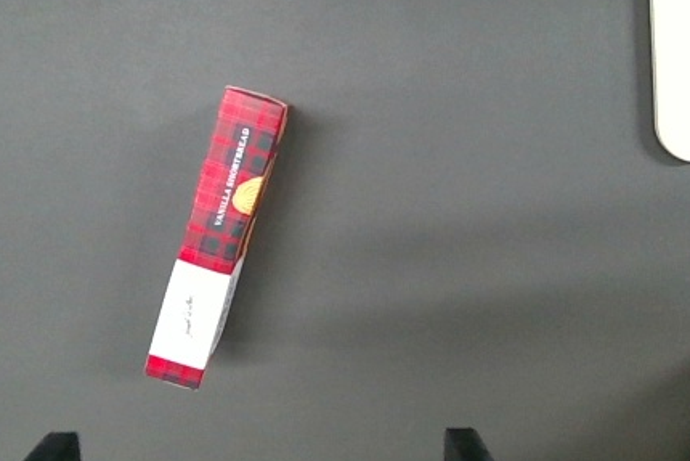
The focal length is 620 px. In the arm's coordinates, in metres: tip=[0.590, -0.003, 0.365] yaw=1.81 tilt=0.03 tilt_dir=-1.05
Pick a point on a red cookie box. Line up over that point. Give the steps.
Red cookie box: at (215, 235)
Spot straight below the gripper: (300, 222)
Offset right in the picture ≈ -0.054 m
Offset up in the picture ≈ 0.007 m, after correcting for the viewing angle (in raw pixels, the point is below the landing spot)
Picture right, in the arm's axes = (cos(yaw), sin(yaw)) = (cos(1.81), sin(1.81)) = (-0.237, 0.972)
Picture up, in the arm's axes = (-sin(yaw), cos(yaw)) = (-0.972, -0.237)
Move = offset right * picture right + offset up * picture up = -0.054 * (-0.237, 0.972) + 0.007 * (-0.972, -0.237) = (0.006, -0.054) m
Goal = tip + move = (0.590, -0.003) + (0.006, -0.054) = (0.596, -0.057) m
Distance to move = sqrt(0.006^2 + (-0.054)^2) = 0.054 m
Already lined up (within 0.02 m)? 0.054 >= 0.02, so no
